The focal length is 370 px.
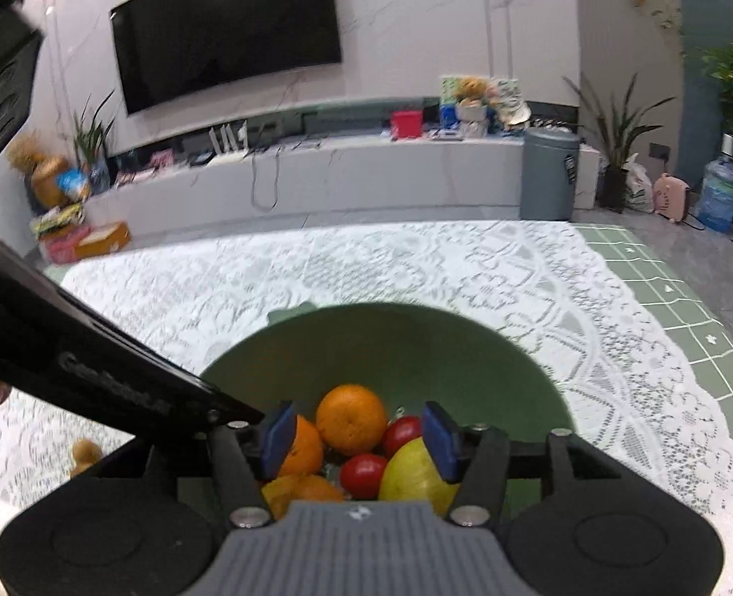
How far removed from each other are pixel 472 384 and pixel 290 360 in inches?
4.50

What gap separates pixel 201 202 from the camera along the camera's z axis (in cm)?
170.8

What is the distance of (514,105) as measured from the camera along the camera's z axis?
154.2 cm

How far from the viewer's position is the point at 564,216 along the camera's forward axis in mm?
1417

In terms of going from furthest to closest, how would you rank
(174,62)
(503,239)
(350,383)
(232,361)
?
(174,62) > (503,239) > (350,383) > (232,361)

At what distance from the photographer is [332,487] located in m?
0.170

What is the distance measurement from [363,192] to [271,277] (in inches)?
51.35

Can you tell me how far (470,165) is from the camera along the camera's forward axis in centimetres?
156.0

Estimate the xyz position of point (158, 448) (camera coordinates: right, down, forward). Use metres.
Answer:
(-0.054, 0.038, 0.081)

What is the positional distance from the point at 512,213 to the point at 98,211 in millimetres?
2219

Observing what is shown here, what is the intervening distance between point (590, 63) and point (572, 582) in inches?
85.20

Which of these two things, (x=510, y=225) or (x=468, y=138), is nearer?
(x=510, y=225)

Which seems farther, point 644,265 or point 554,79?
point 554,79

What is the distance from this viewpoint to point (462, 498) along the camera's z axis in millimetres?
62

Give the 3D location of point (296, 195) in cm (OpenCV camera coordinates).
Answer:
(-32.4, -47.6, 168.1)

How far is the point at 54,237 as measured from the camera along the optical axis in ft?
5.348

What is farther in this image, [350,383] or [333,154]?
[333,154]

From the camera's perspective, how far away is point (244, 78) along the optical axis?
151.8cm

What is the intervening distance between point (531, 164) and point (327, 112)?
3.367 feet

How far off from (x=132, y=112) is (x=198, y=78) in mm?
455

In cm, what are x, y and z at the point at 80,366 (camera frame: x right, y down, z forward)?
(-5.9, 1.3, 5.9)

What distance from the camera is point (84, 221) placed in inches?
69.00

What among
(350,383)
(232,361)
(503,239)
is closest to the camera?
(232,361)
